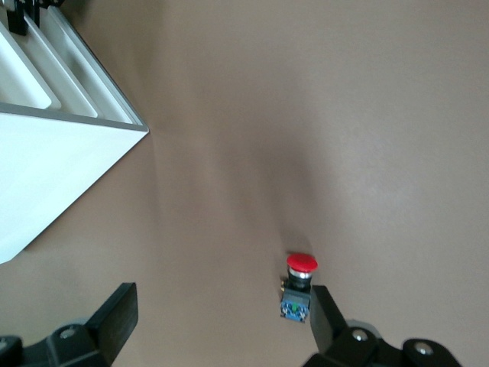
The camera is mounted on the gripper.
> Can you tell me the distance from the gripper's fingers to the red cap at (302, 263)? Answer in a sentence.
The separation between the fingertips and the red cap at (302, 263) measures 8.6 in.
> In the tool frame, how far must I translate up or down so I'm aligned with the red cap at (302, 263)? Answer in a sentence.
The up/down move of the end effector in its own frame that lines it up with the red cap at (302, 263) is 2.4 in down.
